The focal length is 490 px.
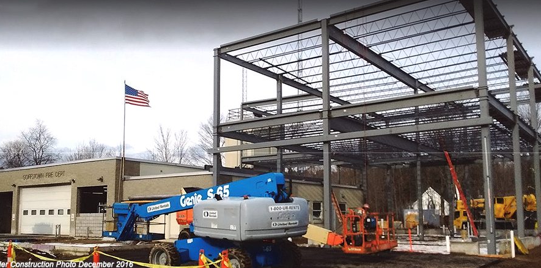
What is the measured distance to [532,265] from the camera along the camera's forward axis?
1641cm

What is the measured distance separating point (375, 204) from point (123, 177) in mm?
37474

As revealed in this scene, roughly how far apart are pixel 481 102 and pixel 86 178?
24109 millimetres

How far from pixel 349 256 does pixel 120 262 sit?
27.2 feet

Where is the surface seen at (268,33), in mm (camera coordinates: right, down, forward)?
(-89, -4847, 23541)

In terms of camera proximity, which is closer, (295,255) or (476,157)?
(295,255)

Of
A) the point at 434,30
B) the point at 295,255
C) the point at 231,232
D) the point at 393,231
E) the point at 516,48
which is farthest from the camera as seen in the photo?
the point at 516,48

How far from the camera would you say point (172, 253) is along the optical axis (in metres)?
13.1

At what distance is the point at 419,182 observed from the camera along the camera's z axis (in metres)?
32.4

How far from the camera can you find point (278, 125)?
23.8m

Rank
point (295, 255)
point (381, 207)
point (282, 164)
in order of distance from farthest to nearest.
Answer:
point (381, 207) > point (282, 164) > point (295, 255)

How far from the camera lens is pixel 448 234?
34.6 m

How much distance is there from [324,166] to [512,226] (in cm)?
1861

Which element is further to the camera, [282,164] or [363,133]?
[282,164]

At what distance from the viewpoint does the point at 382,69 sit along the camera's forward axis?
83.2ft

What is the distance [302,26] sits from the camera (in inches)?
891

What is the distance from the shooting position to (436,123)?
1941 cm

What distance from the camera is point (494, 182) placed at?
5498cm

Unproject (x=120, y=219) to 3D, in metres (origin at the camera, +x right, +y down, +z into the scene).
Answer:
(-4.74, 2.71, 15.33)

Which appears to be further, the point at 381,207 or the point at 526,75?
the point at 381,207

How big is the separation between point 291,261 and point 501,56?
680 inches

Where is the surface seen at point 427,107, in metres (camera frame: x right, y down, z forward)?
(7.89, -1.34, 24.58)

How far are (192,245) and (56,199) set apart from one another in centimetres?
2478
